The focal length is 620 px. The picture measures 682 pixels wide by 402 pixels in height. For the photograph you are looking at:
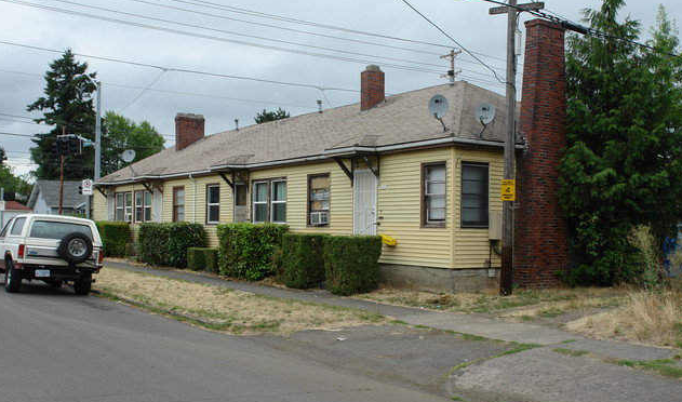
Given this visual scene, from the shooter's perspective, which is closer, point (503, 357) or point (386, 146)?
point (503, 357)

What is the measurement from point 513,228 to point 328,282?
473 cm

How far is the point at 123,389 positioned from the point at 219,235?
12817 millimetres

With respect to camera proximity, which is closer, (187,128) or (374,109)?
(374,109)

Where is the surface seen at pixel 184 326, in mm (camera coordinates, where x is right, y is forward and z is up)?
(-2773, 10945, -2228)

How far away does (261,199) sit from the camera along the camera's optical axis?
21191 mm

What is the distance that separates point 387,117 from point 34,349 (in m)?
12.4

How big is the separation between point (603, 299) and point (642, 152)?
3908 mm

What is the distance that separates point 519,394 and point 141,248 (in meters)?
19.6

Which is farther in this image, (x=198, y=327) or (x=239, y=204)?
(x=239, y=204)

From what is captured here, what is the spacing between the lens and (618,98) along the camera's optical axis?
1485 centimetres

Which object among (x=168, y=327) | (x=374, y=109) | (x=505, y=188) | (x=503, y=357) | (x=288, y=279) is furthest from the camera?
(x=374, y=109)

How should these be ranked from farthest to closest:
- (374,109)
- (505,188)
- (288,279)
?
(374,109) → (288,279) → (505,188)

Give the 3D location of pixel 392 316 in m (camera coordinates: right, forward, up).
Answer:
(0.99, 11.77, -2.19)

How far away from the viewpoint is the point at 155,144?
7835cm

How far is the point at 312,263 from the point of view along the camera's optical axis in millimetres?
15986

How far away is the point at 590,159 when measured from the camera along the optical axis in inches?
580

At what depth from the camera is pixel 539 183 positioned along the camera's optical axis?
50.1 ft

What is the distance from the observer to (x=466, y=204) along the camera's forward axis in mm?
14763

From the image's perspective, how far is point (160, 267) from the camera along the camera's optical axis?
2259 centimetres

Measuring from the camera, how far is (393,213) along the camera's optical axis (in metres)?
15.8

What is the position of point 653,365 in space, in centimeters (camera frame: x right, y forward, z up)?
(370, 736, -196)

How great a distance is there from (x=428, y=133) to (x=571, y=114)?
360 cm
